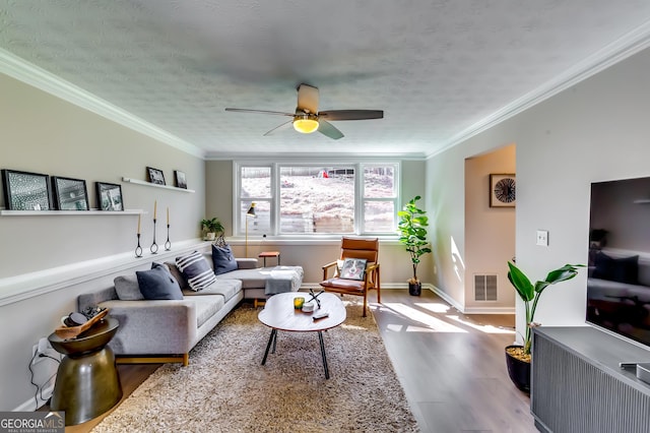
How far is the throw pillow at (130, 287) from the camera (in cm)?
259.2
